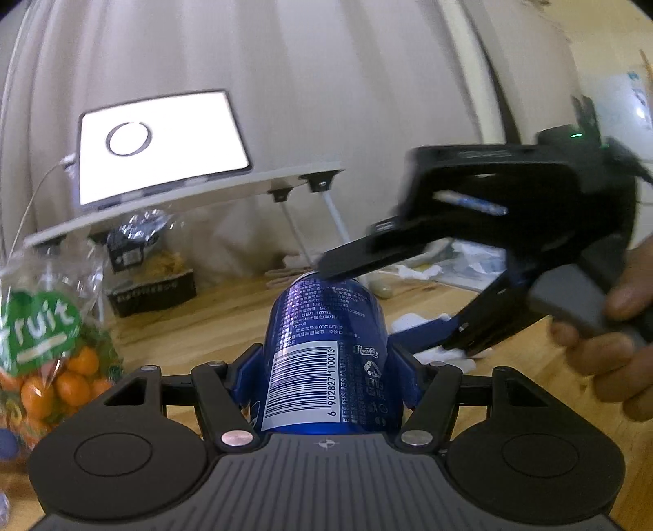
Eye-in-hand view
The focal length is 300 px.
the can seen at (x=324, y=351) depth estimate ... 10.5 centimeters
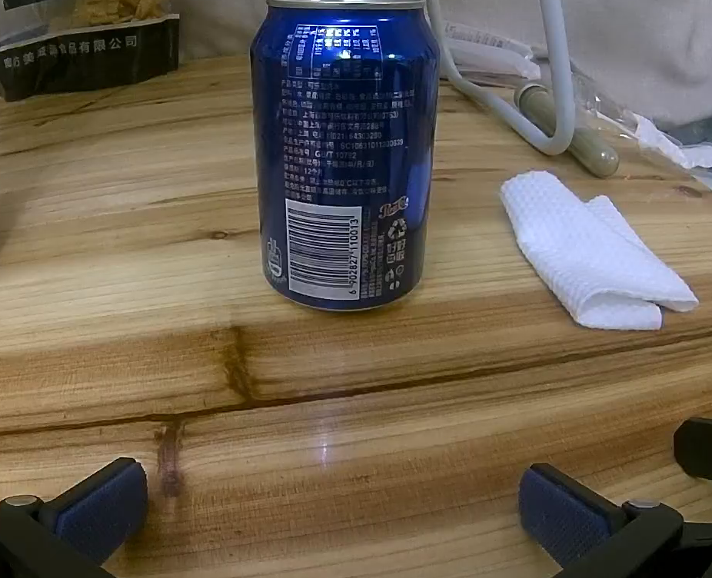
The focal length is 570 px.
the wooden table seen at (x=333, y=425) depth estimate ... 16.9 centimeters
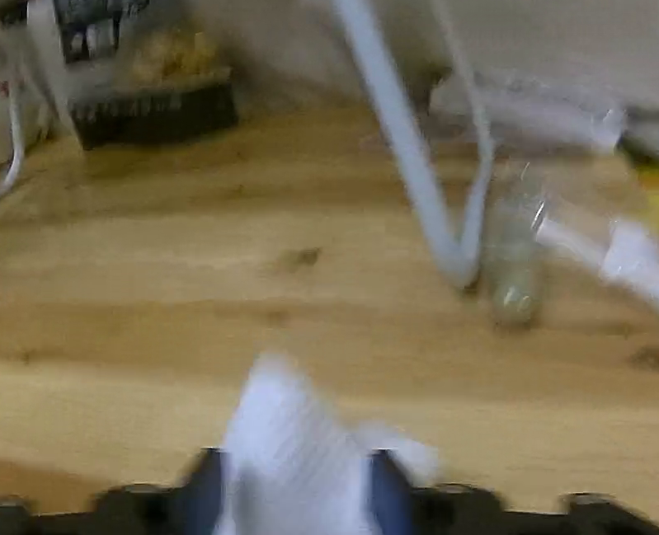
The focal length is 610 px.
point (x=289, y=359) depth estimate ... 26.8 centimeters
